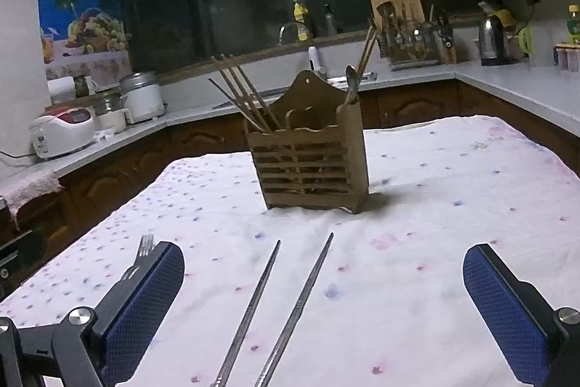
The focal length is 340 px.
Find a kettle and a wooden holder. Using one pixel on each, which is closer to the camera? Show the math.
Kettle: pixel (491, 32), depth ≈ 129.6 cm
Wooden holder: pixel (309, 163), depth ≈ 43.8 cm
Compare the depths: 43.8 < 129.6
Closer to the camera: wooden holder
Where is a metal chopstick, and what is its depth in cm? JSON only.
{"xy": [273, 360], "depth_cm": 21.4}
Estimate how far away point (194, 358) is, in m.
0.219
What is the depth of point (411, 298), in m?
0.255
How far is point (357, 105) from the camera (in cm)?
44.0
